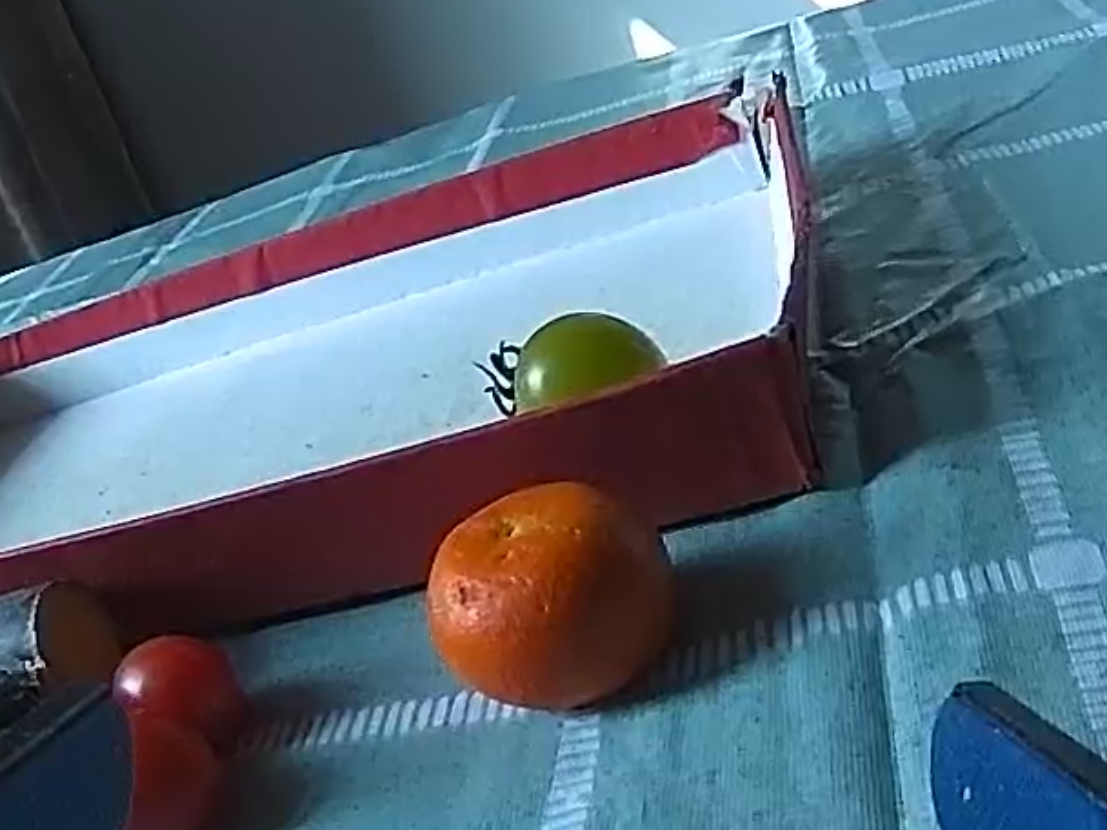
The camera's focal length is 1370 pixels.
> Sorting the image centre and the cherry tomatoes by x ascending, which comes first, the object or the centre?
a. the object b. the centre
a
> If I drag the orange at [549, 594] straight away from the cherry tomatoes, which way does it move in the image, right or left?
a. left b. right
b
